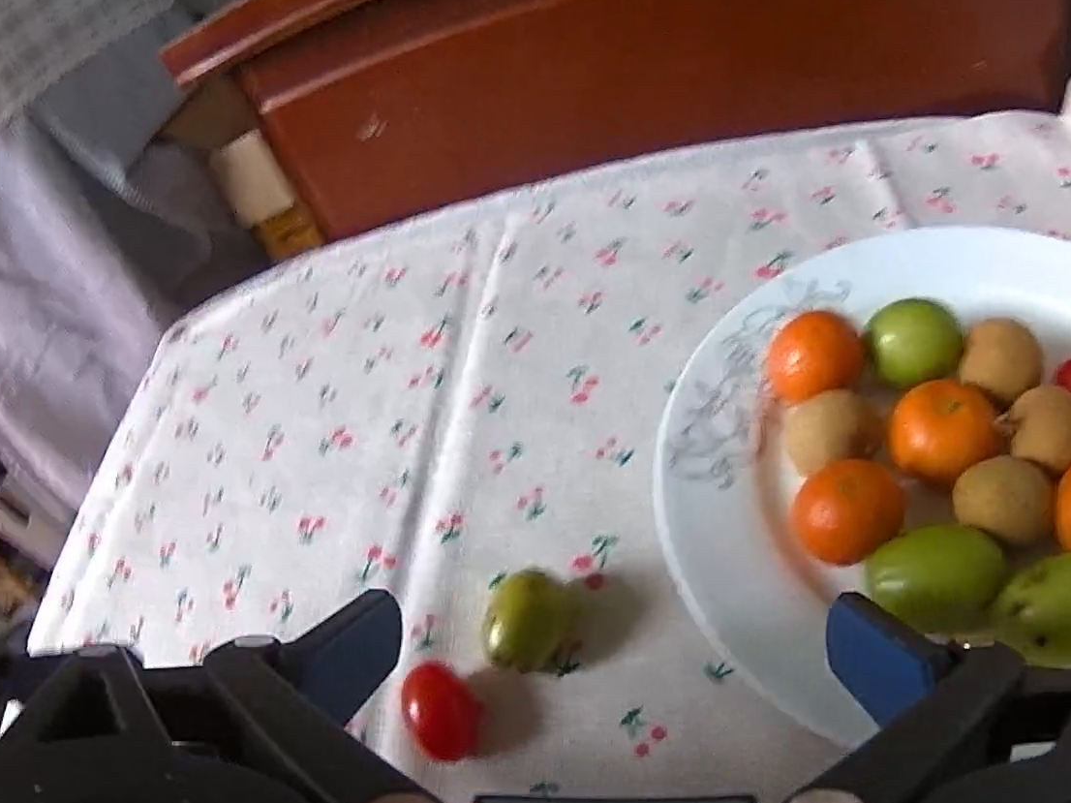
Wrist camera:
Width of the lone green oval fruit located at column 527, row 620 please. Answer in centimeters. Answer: 2.4cm
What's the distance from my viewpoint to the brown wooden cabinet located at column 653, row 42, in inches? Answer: 12.0in
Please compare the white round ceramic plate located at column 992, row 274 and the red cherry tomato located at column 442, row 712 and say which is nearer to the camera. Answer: the red cherry tomato
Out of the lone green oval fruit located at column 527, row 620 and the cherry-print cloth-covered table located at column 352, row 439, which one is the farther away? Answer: the cherry-print cloth-covered table
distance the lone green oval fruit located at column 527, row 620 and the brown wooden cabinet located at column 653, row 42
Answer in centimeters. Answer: 26.3cm
